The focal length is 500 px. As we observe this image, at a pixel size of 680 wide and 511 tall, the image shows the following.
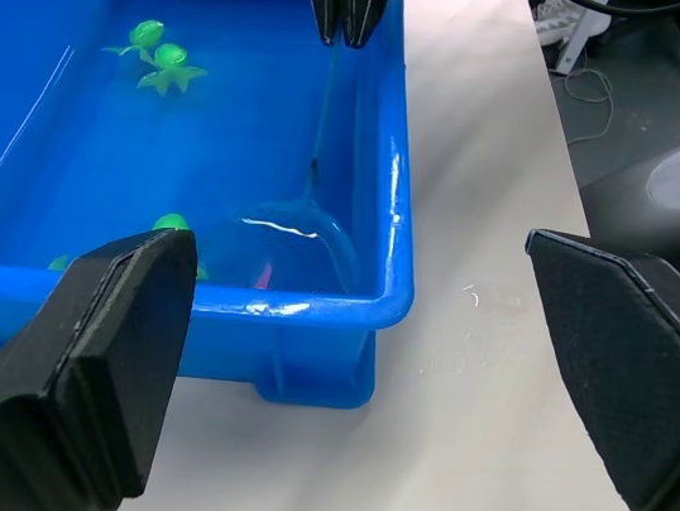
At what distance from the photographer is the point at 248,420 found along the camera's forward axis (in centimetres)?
19.7

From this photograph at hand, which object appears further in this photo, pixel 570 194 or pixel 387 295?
pixel 570 194

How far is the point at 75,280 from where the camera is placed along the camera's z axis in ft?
0.219

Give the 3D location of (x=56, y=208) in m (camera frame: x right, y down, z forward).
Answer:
(-0.134, -0.022, 0.229)

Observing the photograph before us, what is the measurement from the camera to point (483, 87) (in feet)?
1.133

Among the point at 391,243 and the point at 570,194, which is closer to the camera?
the point at 391,243

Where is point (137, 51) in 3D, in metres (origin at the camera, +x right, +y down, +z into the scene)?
(-0.119, -0.119, 0.286)

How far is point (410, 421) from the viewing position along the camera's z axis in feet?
0.672

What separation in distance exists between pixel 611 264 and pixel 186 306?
0.234 ft

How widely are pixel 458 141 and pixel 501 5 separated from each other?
181mm

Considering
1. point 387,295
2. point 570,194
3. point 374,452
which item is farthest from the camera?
point 570,194

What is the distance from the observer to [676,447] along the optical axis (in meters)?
0.062

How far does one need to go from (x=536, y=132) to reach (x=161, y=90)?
9.02 inches

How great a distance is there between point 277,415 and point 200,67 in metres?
0.198

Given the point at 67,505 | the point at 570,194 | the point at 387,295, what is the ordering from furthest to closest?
the point at 570,194 → the point at 387,295 → the point at 67,505

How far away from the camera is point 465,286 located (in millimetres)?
245

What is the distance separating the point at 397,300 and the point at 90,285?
0.299 feet

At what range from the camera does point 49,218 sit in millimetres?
225

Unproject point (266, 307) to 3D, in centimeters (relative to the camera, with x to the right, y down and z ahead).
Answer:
(-2.1, 1.5, 13.7)

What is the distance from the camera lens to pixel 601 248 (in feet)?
0.260

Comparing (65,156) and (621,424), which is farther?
(65,156)

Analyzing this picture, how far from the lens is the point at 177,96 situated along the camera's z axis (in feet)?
0.888

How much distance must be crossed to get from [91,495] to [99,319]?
23 mm
